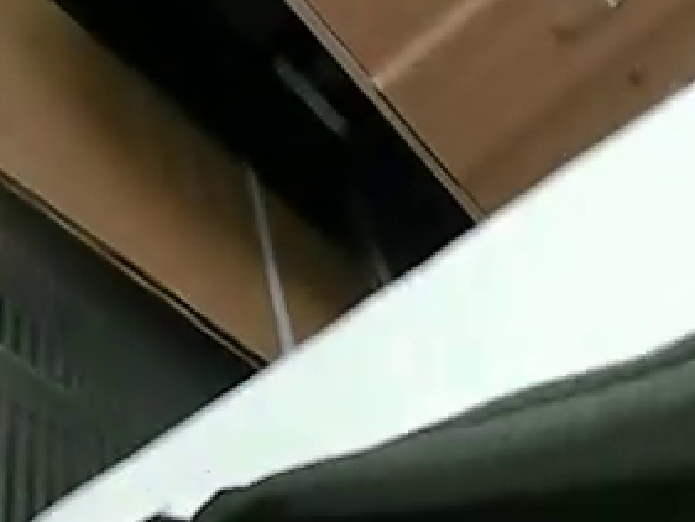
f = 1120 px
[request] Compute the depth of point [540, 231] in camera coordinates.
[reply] 587 mm
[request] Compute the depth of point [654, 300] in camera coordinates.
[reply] 522 mm
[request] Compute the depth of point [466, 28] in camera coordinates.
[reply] 1479 mm
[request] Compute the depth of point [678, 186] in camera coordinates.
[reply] 558 mm
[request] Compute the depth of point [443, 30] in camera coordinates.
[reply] 1479 mm
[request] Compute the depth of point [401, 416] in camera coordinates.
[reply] 555 mm
